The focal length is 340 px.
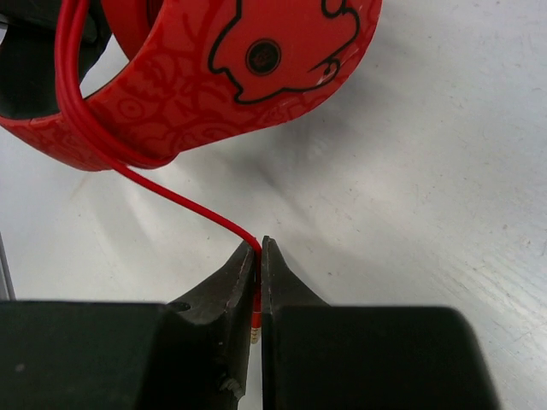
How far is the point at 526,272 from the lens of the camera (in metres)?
0.12

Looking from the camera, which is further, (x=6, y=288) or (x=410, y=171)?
(x=6, y=288)

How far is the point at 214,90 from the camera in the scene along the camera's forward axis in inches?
3.76

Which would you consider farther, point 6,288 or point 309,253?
point 6,288

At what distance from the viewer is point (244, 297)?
3.33 inches

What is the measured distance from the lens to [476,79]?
0.15 meters

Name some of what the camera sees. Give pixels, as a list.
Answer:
- thin red cord [172,198]

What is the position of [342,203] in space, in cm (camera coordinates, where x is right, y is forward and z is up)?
(3.3, 16.1, 0.3)

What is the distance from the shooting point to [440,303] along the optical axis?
5.08 inches

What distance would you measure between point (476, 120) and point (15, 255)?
35.6cm

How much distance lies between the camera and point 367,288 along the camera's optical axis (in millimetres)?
144

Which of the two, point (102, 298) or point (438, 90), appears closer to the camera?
point (438, 90)

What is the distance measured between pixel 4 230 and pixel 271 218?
0.29m

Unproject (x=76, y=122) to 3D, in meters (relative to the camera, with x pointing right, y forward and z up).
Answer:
(-0.056, 0.095, 0.025)

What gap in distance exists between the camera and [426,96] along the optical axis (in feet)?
0.52

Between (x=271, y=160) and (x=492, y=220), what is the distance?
0.363ft

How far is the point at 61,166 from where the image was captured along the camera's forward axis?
299 mm

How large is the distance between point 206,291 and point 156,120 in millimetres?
53
